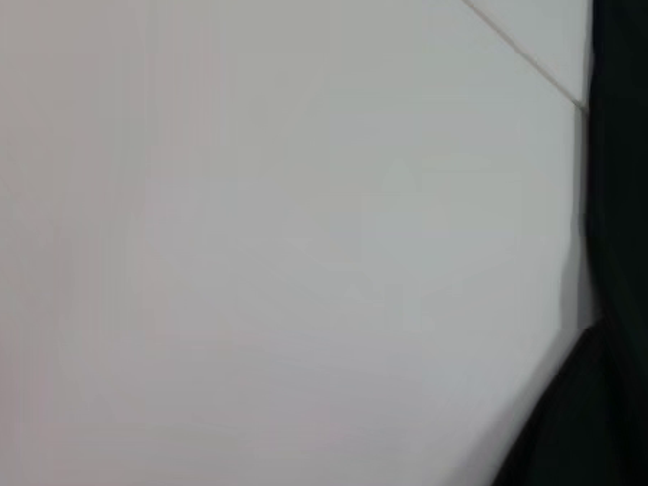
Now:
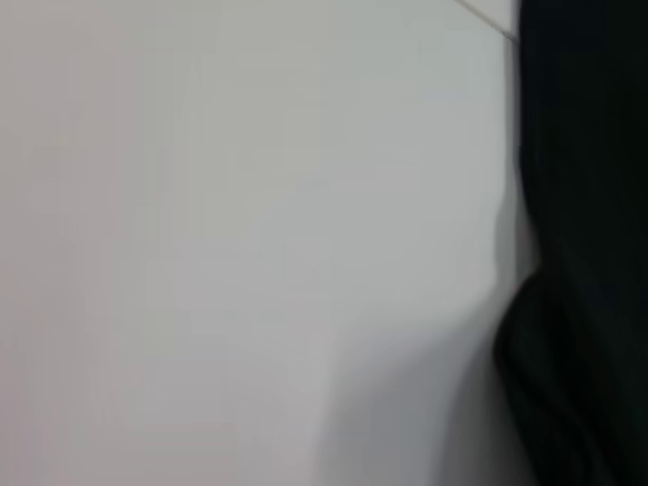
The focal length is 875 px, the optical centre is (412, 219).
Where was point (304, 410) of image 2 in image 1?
[393, 416]
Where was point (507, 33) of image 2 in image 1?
[577, 103]
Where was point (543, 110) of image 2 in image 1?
[607, 176]
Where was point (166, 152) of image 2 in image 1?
[288, 165]
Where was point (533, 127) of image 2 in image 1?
[597, 191]
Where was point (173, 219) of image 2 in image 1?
[291, 226]
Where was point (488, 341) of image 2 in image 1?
[551, 381]
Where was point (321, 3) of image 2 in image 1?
[421, 52]
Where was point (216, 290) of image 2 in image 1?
[324, 295]
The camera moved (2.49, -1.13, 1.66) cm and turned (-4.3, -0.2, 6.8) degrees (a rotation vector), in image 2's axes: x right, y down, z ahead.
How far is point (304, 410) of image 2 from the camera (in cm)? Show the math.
Same point in image 1: (393, 416)
Lens distortion: small
Corrected for the turn = (393, 416) rotated by (4.3, 0.2, -6.8) degrees = (416, 349)
Shift in x = 416 − 304 = 112 px
Pixels from centre = 416 − 412 = 4 px
Depth = (focal length × move right − pixels from centre × move ahead) ÷ shift = (875 × 2.49 − 4 × 1.66) ÷ 112 = (2178.75 − 6.64) ÷ 112 = 2172.11 ÷ 112 = 19.4 cm
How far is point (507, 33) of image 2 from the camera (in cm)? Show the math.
Same point in image 1: (577, 103)
Lens distortion: small
Corrected for the turn = (577, 103) rotated by (4.3, 0.2, -6.8) degrees = (563, 16)
Shift in x = 563 − 507 = 56 px
Pixels from centre = 563 − 412 = 151 px
Depth = (focal length × move right − pixels from centre × move ahead) ÷ shift = (875 × 2.49 − 151 × 1.66) ÷ 56 = (2178.75 − 250.66) ÷ 56 = 1928.09 ÷ 56 = 34.4 cm
